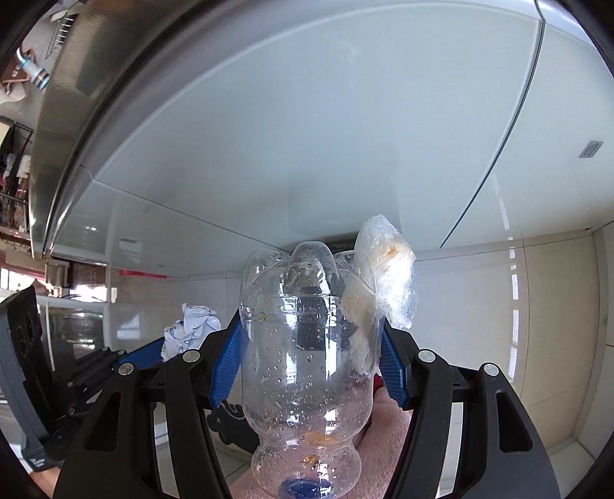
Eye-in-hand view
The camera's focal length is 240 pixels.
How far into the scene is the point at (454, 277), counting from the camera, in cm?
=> 61.9 cm
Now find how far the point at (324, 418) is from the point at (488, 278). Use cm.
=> 74.2 cm
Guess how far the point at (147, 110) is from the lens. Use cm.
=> 10.3 cm
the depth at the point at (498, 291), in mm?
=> 549 mm
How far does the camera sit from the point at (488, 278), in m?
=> 0.570 m
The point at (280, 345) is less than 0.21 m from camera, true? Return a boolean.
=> true
